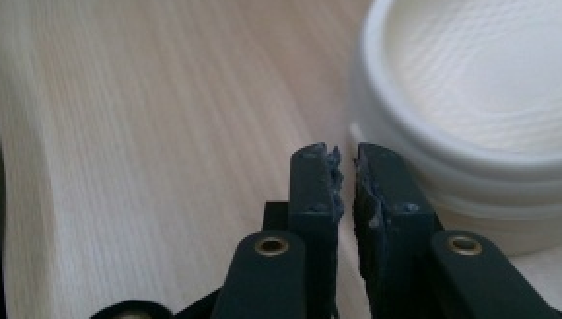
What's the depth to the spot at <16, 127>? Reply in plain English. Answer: Around 17.9 cm.
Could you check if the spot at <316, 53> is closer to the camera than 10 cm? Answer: no
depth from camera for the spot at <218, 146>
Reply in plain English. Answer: The spot at <218, 146> sits about 15.7 cm away.
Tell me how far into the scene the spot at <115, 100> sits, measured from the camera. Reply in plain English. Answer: Roughly 17.6 cm.
